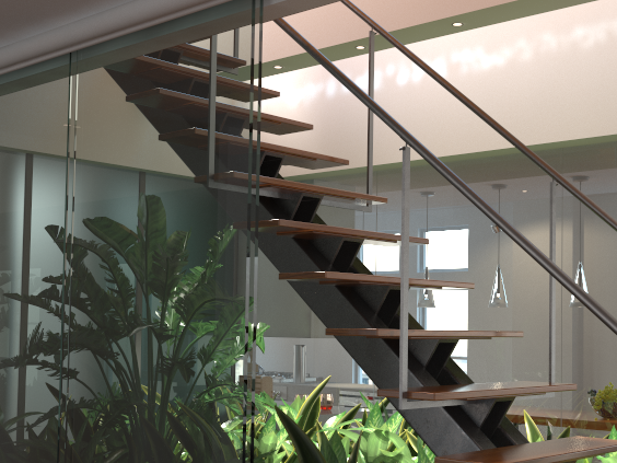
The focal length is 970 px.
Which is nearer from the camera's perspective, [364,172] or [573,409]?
[573,409]

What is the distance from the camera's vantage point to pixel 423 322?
17.5ft

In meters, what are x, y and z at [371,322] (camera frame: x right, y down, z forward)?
(0.20, 0.29, 3.04)

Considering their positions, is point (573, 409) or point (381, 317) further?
point (573, 409)

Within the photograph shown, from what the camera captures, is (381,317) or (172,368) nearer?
(172,368)

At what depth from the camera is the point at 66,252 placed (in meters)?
3.33

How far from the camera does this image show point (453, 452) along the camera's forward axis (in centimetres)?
277

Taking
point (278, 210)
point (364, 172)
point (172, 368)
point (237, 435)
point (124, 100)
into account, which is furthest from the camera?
point (364, 172)

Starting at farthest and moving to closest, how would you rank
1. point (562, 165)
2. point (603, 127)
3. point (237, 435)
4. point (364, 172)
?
point (364, 172), point (562, 165), point (603, 127), point (237, 435)

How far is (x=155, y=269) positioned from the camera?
2.98 metres

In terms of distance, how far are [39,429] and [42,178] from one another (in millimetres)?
879

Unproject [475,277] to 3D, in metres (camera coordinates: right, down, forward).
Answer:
(0.88, 0.24, 5.11)

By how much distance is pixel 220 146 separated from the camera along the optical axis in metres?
2.82

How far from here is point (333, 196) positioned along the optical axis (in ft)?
11.4

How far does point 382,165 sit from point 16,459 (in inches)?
109

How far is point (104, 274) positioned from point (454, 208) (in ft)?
8.37

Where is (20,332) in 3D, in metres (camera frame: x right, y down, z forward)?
(-1.03, 0.36, 3.50)

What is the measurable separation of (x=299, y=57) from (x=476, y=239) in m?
1.32

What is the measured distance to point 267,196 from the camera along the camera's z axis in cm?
337

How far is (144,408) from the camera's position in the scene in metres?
2.97

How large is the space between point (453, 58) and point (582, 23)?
75 centimetres

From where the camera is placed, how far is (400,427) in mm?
4877

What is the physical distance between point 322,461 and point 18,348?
119cm
